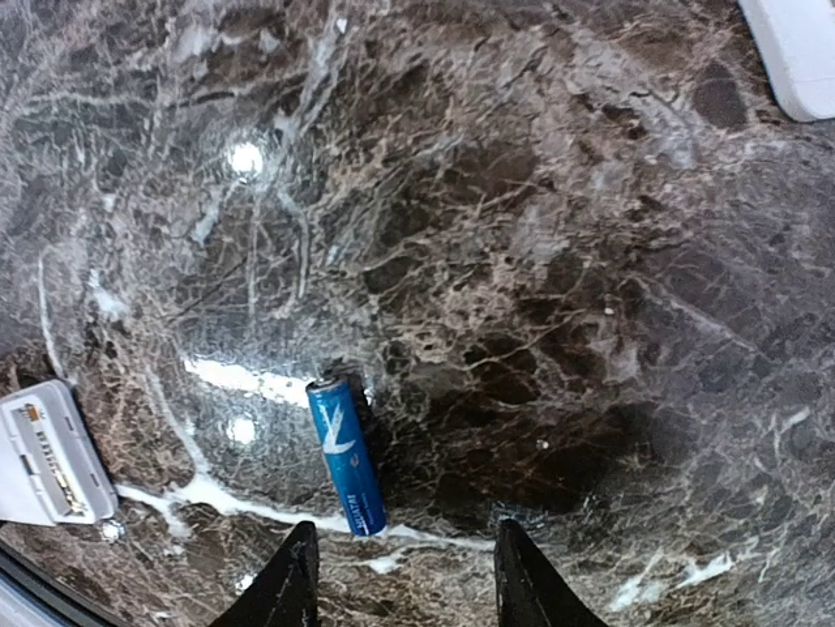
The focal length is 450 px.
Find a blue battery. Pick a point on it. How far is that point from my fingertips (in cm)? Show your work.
Where the fingertips would meet: pixel (407, 541), depth: about 9.4 cm
Blue battery: pixel (332, 404), depth: about 9.9 cm
Forward = object depth - fingertip depth = 9.9 - 9.4 = 0.5 cm
Right of the fingertips: about -1.7 cm
Down from the fingertips: about -3.2 cm
Straight-line distance = sqrt(forward^2 + right^2 + down^2) = sqrt(0.5^2 + (-1.7)^2 + (-3.2)^2) = 3.7 cm
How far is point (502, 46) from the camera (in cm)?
8.6
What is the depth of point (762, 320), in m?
0.088
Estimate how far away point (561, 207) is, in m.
0.092
